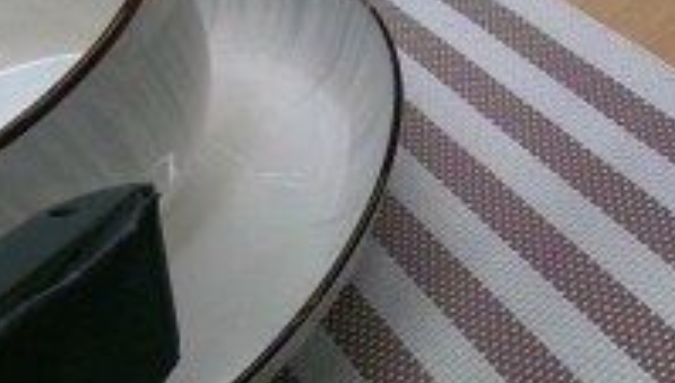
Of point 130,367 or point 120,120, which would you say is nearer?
point 130,367

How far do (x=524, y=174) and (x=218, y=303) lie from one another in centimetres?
8.1

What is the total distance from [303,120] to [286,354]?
0.274ft

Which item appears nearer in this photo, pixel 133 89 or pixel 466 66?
pixel 133 89

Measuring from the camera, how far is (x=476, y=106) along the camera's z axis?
201mm

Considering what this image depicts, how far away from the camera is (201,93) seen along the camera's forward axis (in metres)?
0.165

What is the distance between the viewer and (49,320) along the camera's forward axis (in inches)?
2.93

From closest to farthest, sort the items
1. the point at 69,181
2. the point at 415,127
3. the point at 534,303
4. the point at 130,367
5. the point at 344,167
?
the point at 130,367, the point at 69,181, the point at 534,303, the point at 344,167, the point at 415,127

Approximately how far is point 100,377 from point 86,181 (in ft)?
0.197

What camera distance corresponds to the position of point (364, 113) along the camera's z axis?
0.604ft

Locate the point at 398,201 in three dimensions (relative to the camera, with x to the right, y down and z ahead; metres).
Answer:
(0.016, 0.003, 0.188)

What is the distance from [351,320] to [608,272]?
2.34 inches

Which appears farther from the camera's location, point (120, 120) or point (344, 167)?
point (344, 167)

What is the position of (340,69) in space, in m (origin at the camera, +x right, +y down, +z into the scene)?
(0.002, -0.032, 0.199)

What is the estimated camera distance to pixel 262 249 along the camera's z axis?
0.190 metres

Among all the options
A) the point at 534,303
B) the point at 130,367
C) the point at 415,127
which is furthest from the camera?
the point at 415,127

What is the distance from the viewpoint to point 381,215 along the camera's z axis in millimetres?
187

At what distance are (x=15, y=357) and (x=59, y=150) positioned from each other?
2.59 inches

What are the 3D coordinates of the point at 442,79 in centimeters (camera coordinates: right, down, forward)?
(3.1, -3.2, 21.2)

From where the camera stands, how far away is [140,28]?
5.48 inches

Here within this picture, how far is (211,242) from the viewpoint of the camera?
7.75 inches

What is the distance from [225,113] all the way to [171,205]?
31mm

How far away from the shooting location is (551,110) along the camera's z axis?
0.193 metres
